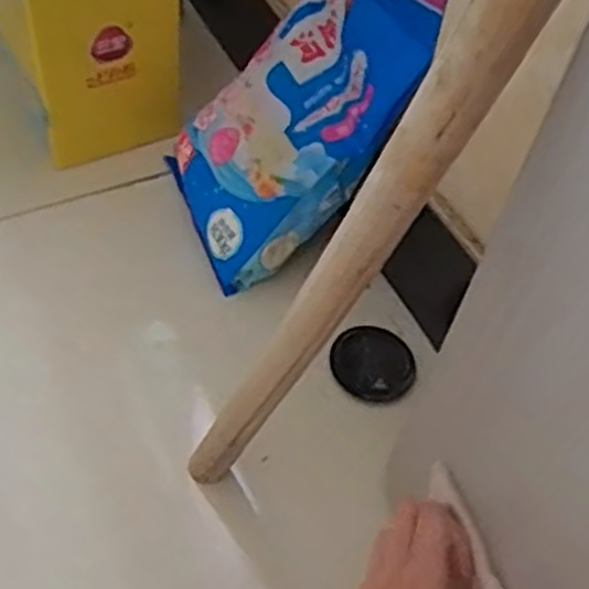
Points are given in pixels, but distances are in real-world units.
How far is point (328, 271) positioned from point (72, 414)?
1.068 ft

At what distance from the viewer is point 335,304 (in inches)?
17.60

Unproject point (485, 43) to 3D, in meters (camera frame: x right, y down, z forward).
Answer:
(0.074, -0.098, 0.314)

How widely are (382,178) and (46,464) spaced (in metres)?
0.396

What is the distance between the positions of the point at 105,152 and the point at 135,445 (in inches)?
13.08

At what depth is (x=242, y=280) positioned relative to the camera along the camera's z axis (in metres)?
0.732

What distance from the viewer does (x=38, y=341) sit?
0.702 metres

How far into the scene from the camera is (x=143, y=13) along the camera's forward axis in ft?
2.324

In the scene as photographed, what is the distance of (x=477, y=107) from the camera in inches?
13.21

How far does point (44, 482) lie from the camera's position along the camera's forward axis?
24.58 inches

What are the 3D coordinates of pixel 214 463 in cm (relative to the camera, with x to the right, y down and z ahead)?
(-6.0, 12.6, 60.0)

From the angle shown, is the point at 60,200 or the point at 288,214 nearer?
the point at 288,214

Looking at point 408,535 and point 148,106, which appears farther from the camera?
point 148,106

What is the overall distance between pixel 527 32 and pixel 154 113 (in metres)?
0.560

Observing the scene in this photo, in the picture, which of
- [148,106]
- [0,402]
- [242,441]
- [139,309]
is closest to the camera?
[242,441]

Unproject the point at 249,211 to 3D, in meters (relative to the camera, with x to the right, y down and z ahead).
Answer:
(-0.039, -0.073, 0.698)

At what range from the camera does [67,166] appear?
81.7 centimetres

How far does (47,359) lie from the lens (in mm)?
692

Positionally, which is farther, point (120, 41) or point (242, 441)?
point (120, 41)

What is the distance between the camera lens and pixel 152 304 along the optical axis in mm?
730

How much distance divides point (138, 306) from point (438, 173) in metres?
0.426

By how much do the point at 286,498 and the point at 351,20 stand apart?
395 millimetres

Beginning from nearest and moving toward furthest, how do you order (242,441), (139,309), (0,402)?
(242,441)
(0,402)
(139,309)
